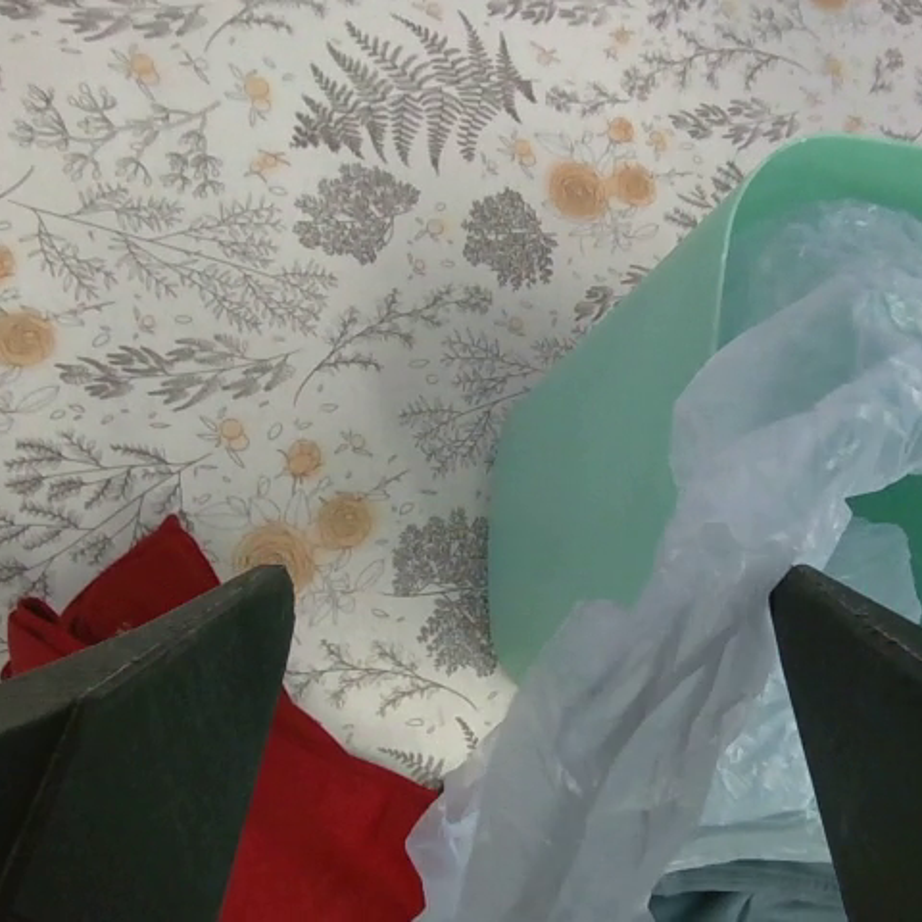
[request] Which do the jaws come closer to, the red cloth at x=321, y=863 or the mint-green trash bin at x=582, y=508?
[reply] the mint-green trash bin
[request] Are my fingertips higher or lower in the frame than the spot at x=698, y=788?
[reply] higher
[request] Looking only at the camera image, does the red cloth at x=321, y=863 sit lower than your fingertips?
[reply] yes
